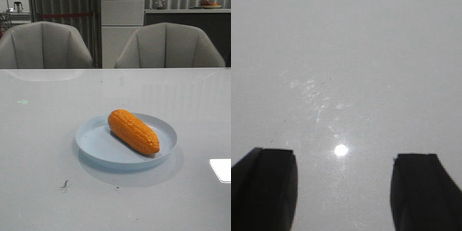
The z-distance from the camera to the surface at (355, 222) is 352 mm.
The surface at (436, 110) sits 416 mm from the camera.
The surface at (326, 209) lies at a distance from the surface at (450, 226) of about 288 mm.
The estimated depth of the surface at (263, 96) from the camera is 452 mm.
Of the surface at (450, 226) and the surface at (362, 152), the one sitting further away is the surface at (362, 152).
The range from the camera to the surface at (442, 131) is 400 mm.
The surface at (436, 110) lies at a distance from the surface at (442, 131) of about 28 mm.
The surface at (355, 222) and the surface at (362, 152) sit about 74 mm from each other.
